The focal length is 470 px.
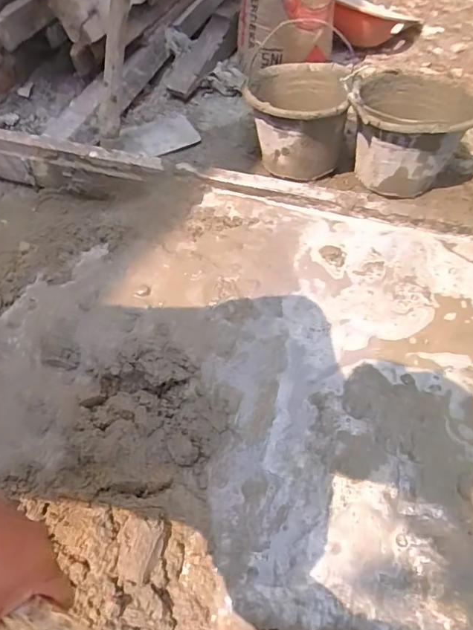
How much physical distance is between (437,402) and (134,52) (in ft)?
4.372

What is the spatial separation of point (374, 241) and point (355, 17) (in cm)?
102.9

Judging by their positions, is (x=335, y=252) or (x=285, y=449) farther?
(x=335, y=252)

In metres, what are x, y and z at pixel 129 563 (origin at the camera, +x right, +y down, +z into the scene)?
(-0.140, 0.325, 0.610)

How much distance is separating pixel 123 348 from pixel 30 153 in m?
0.670

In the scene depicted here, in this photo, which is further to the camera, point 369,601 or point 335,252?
point 335,252

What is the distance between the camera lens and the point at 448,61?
1.715m

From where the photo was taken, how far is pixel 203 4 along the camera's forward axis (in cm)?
162.1

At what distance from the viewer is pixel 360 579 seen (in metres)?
0.621

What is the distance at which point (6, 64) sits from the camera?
148.1 centimetres

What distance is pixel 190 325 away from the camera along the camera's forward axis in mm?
814

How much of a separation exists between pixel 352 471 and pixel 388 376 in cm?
17.6

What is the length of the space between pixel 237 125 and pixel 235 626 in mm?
1250

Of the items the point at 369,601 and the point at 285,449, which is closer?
the point at 369,601

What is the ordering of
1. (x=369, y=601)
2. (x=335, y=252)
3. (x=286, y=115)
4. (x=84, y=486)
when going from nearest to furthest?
(x=369, y=601), (x=84, y=486), (x=335, y=252), (x=286, y=115)

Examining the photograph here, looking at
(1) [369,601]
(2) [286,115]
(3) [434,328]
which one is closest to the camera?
(1) [369,601]

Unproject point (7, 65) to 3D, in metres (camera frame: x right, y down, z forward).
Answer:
(-0.717, -0.779, 1.483)

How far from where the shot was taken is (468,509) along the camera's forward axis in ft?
2.134

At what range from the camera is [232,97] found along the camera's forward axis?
4.913 feet

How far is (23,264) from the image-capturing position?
921 mm

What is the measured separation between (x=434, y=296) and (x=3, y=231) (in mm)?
1001

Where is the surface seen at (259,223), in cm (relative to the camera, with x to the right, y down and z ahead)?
(4.8, -19.1, 99.3)

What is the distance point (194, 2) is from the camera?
1676 millimetres
